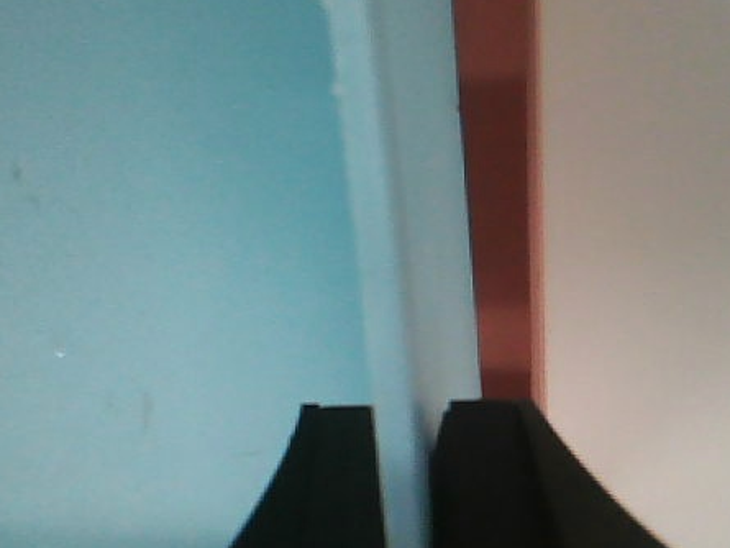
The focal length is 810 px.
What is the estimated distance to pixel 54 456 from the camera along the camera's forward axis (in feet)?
0.72

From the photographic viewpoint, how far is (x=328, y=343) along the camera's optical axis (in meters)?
0.20

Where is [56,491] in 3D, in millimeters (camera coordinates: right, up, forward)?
(-81, -57, 223)

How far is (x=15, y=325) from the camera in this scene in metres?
0.21

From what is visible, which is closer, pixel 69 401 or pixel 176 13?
pixel 176 13

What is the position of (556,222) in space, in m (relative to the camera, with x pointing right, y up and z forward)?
(0.071, 0.019, 0.297)

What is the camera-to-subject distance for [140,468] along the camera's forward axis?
215 millimetres

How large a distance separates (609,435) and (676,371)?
0.115 feet

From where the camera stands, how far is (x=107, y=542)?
0.22 meters

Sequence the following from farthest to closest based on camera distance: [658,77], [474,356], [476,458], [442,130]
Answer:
[658,77] → [474,356] → [442,130] → [476,458]

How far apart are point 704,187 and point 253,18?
178mm

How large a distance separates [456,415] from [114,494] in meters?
0.14

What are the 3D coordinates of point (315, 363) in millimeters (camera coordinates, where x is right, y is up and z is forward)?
(-12, -21, 197)

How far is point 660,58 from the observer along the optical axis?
279 millimetres

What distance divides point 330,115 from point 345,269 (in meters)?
0.04

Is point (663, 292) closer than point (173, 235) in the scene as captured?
No

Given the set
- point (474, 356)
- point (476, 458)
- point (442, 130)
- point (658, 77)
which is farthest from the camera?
point (658, 77)

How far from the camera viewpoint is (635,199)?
0.952ft

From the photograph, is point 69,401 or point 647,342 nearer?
point 69,401

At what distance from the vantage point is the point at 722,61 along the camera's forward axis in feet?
0.90

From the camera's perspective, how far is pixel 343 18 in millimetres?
78

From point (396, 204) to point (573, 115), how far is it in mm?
225

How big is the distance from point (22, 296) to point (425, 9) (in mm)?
135
